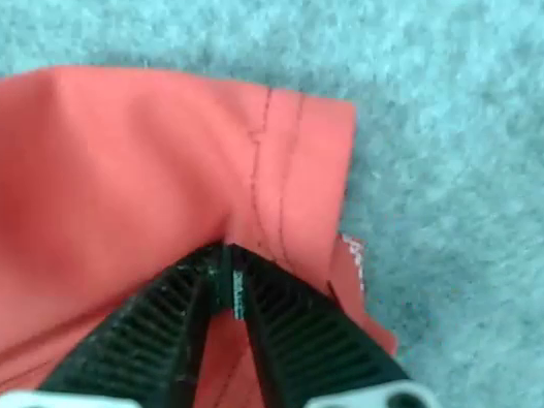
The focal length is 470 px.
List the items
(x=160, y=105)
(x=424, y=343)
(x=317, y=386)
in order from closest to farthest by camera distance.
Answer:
(x=317, y=386) → (x=160, y=105) → (x=424, y=343)

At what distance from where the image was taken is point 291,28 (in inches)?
3.98

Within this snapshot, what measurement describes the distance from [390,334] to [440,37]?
0.08 metres

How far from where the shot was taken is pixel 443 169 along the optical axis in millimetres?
113

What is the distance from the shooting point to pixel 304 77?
0.344 ft

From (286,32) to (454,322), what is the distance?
0.287 feet

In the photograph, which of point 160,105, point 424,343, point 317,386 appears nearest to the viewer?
point 317,386

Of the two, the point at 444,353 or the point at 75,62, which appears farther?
the point at 444,353

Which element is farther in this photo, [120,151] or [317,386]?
[120,151]

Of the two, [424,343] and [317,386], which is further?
[424,343]

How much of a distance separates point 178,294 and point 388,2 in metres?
0.08

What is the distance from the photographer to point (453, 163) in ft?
0.37

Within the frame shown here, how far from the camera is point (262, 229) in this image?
0.12 meters

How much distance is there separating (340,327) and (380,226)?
3.1cm

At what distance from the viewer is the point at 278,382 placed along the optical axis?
8.6 centimetres

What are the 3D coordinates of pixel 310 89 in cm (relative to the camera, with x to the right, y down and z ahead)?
(0.9, -2.6, 10.6)

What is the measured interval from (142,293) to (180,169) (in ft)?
0.10

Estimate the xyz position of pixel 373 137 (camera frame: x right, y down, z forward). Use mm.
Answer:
(24, -16, 110)

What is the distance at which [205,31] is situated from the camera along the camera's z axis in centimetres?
10.1

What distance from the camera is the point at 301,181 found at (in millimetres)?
110

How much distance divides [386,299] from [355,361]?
1.54 inches

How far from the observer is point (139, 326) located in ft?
0.32

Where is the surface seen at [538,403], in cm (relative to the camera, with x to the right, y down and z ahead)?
(7.7, 5.8, 13.9)
